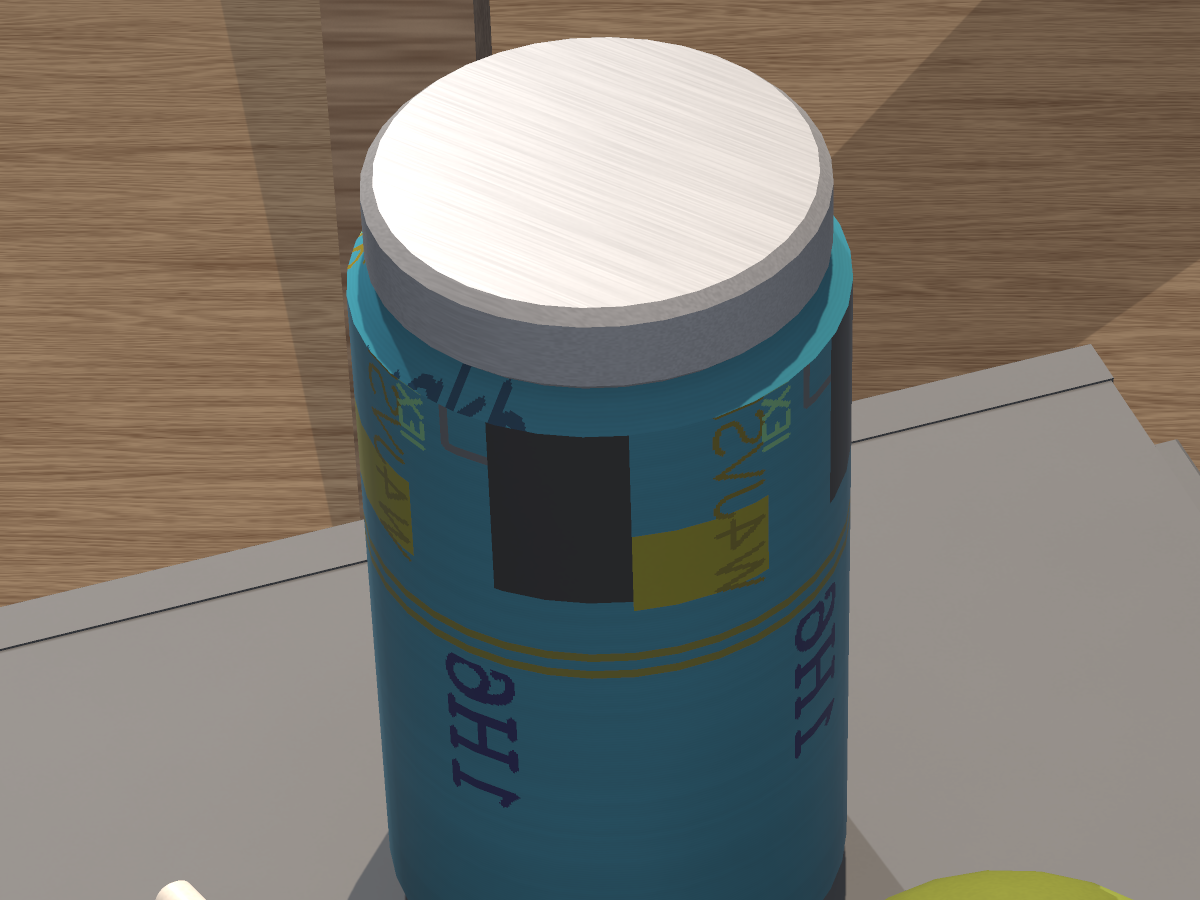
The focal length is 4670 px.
Question: Could you estimate how far the surface at column 464, row 829 is from the camera?
Answer: The surface at column 464, row 829 sits about 0.74 m away.

Question: How much is the distance from the surface at column 349, row 481 to the jar at column 606, row 479?
Answer: Close to 2.20 m.

Question: The surface at column 355, row 597 is how far from the camera?
Answer: 0.84 m.

Question: Given the surface at column 240, row 299 and the jar at column 606, row 479, return the one farther from the camera.
Answer: It's the surface at column 240, row 299.

Question: For this image, is the surface at column 1005, row 103 less than 2 m away from the camera?
Answer: no

